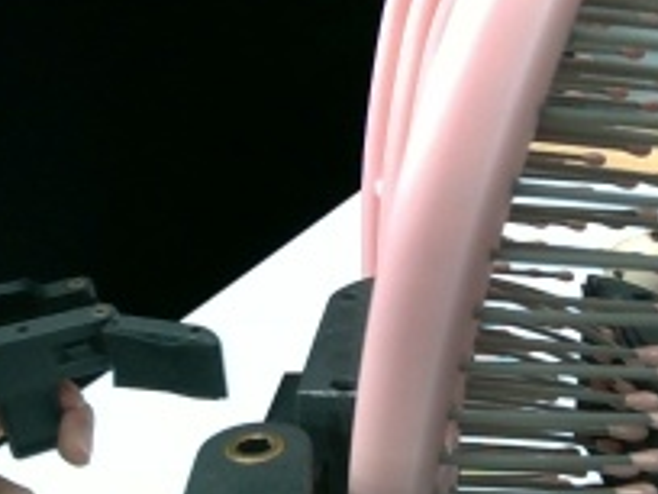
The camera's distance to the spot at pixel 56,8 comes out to 3.8 feet.
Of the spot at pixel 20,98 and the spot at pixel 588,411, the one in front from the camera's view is the spot at pixel 588,411.
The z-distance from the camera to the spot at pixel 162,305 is 4.6 feet.
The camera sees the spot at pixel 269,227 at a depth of 5.1 feet.
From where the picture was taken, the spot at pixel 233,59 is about 4.5 feet away.
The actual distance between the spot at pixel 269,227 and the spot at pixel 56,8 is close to 1.9 feet.
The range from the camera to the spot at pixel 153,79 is 4.2 feet.
